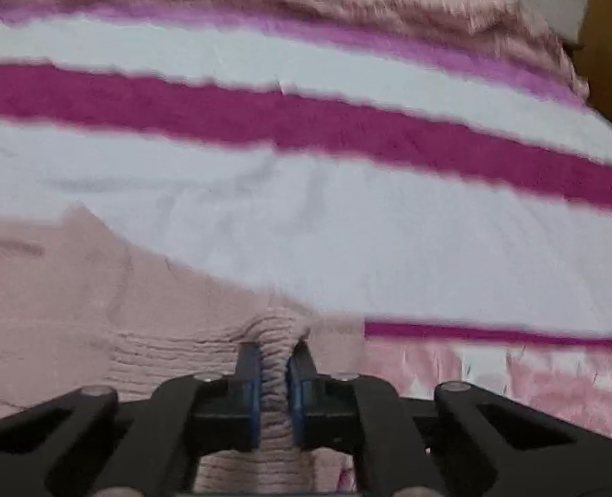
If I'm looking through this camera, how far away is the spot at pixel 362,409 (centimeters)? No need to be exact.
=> About 9 cm from the camera.
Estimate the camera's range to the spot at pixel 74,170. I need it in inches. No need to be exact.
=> The spot at pixel 74,170 sits about 14 in away.
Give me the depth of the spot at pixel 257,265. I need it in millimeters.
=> 302 mm or so.
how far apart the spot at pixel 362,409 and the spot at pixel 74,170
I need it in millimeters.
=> Roughly 332 mm in a straight line.
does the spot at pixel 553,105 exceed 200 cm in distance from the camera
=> no
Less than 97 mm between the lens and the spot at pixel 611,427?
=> no
